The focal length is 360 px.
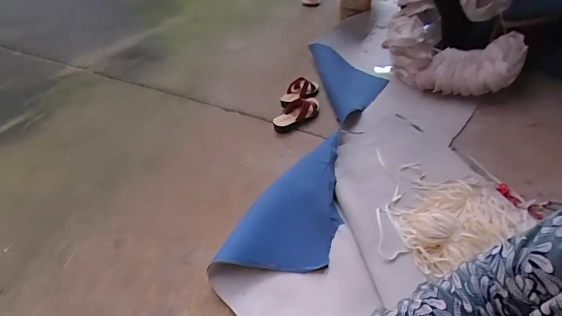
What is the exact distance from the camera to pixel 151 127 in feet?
4.47

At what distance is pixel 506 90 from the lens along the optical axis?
1.40m

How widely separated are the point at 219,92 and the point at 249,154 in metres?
0.64

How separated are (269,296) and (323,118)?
2.611ft

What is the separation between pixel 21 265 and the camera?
38.02 inches

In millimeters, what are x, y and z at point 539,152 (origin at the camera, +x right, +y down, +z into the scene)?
(976, -21, 1333)

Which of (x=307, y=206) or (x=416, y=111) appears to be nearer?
(x=307, y=206)

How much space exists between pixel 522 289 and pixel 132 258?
89.7cm

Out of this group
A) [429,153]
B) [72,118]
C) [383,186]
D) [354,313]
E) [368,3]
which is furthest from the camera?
[368,3]

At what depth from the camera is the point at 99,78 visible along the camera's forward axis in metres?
1.81

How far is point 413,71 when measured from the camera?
148.6 centimetres

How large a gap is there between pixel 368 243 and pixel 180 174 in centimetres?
61.8

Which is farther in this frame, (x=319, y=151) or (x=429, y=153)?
(x=429, y=153)

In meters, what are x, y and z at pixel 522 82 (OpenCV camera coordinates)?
(0.953, -0.300, 1.399)

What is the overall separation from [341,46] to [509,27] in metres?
0.72

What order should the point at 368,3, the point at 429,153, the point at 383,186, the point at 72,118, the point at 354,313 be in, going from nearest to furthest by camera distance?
the point at 354,313 → the point at 383,186 → the point at 429,153 → the point at 72,118 → the point at 368,3

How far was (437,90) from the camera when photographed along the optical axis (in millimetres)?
1466

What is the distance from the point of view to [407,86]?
1.52m

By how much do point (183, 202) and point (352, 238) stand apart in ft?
1.68

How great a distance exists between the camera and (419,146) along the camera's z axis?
1.27 m

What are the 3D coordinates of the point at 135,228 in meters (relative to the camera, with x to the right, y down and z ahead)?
(-0.410, 0.198, 1.008)

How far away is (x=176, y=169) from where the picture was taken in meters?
1.17

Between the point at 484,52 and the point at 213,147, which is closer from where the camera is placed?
the point at 213,147
